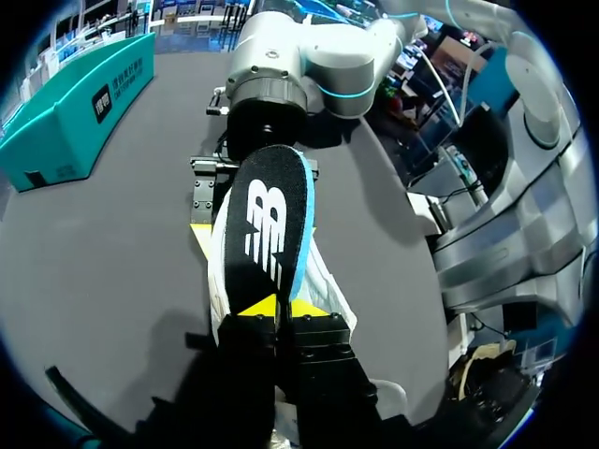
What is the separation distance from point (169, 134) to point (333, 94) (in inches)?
10.78

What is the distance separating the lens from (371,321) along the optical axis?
0.752ft

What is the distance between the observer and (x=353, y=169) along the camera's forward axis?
355 mm

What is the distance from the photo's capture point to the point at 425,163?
190.6cm

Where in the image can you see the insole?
[267, 225]

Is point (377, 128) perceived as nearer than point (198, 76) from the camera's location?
No

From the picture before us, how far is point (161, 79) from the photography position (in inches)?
12.76

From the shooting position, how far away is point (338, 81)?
22.8 cm

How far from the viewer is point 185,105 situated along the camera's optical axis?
30.0cm

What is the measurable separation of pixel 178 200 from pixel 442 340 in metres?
0.50

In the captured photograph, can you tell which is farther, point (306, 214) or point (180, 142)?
point (180, 142)

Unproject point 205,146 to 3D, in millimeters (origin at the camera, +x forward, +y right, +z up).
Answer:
(270, -136, 120)

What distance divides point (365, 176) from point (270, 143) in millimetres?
257

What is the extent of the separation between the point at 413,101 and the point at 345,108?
3.84m

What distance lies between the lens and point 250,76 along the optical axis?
16.4 cm

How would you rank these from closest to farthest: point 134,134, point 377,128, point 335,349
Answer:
point 335,349 → point 134,134 → point 377,128

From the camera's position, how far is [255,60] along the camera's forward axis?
16.3 cm

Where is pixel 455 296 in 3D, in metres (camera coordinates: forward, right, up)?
(0.479, 0.562, -0.253)
